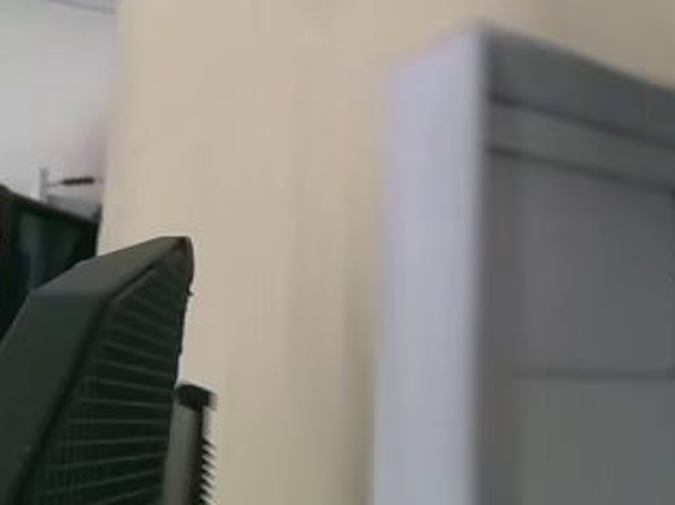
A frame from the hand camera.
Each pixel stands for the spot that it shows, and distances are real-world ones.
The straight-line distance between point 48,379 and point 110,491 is 1.3 cm.
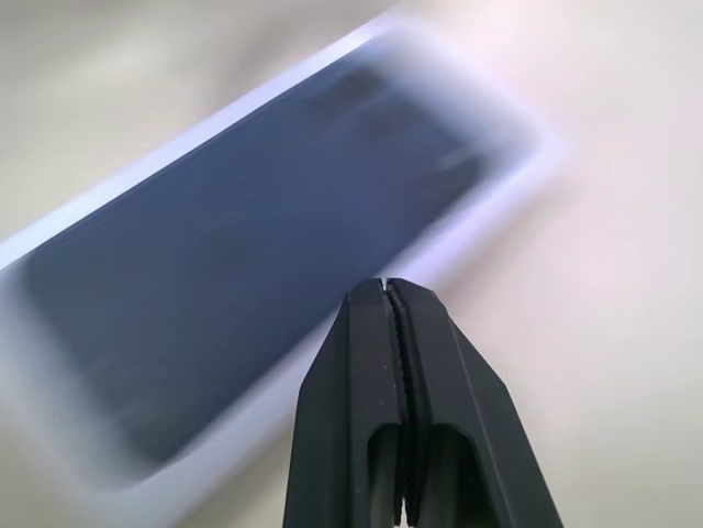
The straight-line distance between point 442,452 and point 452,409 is 0.6 cm.
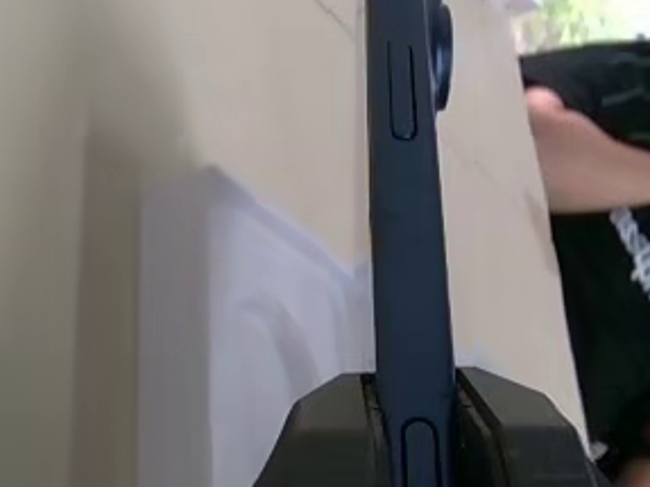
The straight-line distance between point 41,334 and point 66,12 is 8.3 cm.
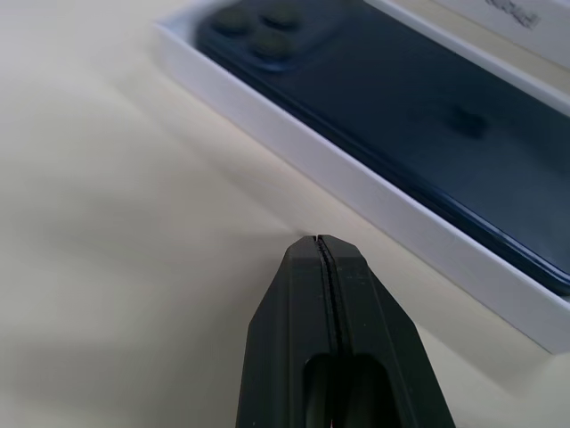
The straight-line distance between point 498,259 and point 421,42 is 8.6 cm.
